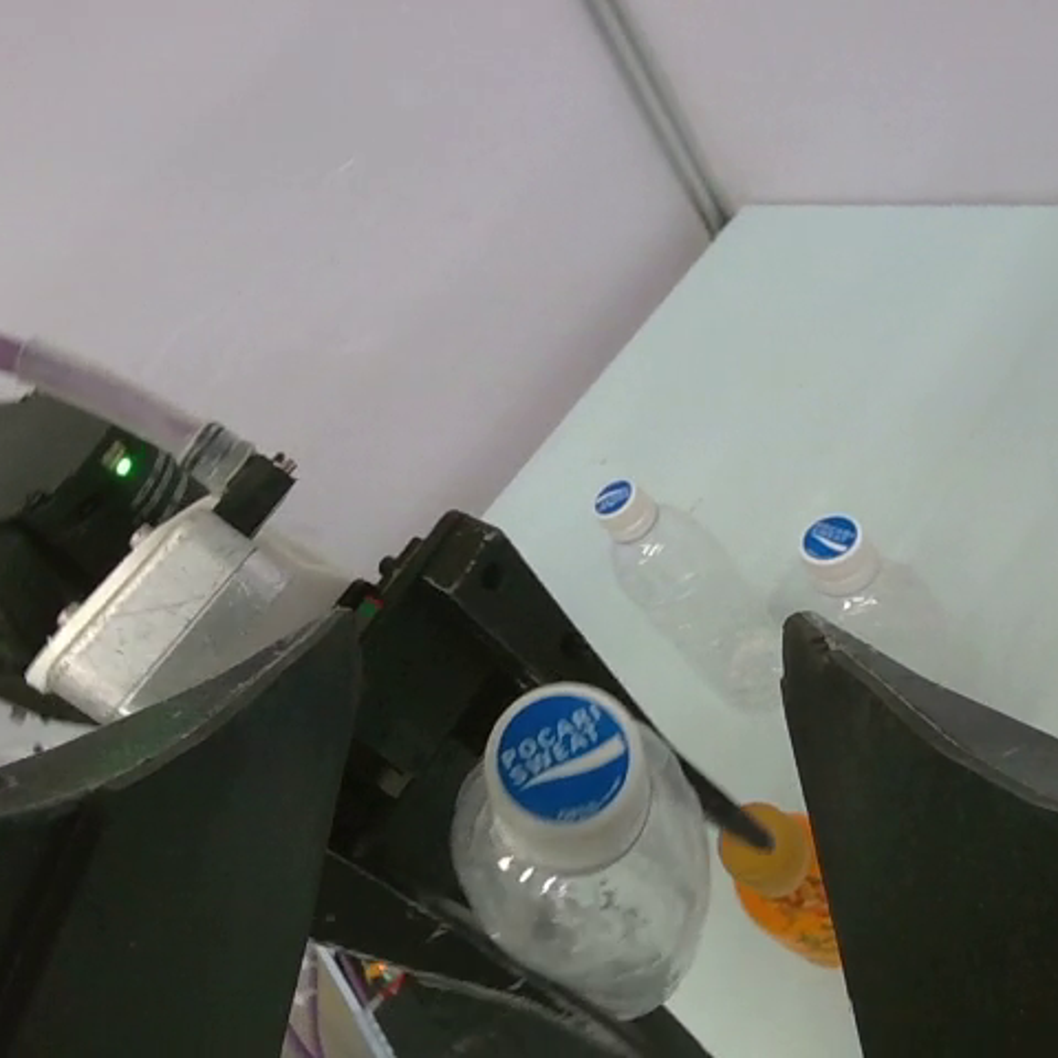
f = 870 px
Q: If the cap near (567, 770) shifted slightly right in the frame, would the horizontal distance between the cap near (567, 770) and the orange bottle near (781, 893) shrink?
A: yes
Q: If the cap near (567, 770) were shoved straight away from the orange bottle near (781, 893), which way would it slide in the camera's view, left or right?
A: left
